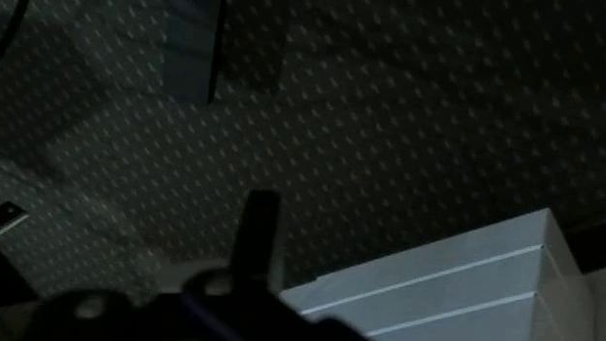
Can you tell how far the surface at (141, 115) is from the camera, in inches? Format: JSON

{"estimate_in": 42.7}

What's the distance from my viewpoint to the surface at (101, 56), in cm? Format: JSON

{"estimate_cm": 105.9}

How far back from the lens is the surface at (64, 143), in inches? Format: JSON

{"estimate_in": 46.0}

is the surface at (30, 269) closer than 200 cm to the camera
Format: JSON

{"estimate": true}

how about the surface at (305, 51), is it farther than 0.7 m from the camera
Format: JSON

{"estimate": true}

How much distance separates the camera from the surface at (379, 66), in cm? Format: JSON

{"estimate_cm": 91.0}

